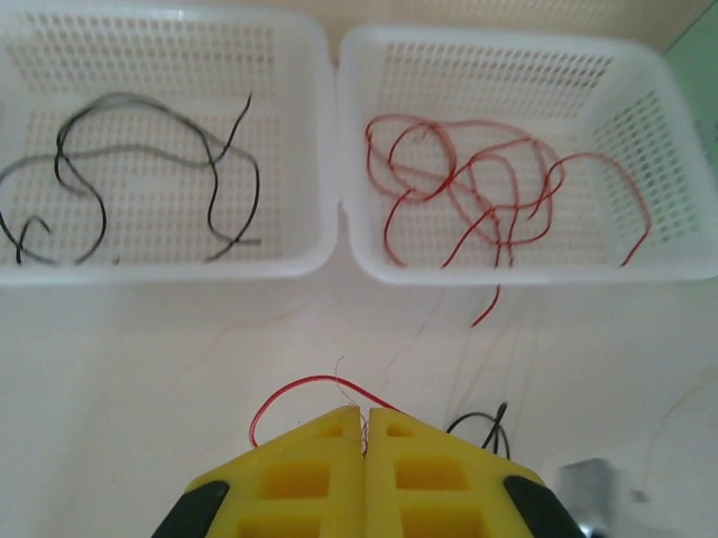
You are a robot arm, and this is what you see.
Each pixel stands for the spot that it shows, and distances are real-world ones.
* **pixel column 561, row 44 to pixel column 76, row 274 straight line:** 493 millimetres
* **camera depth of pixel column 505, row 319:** 454 millimetres
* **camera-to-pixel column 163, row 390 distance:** 388 millimetres
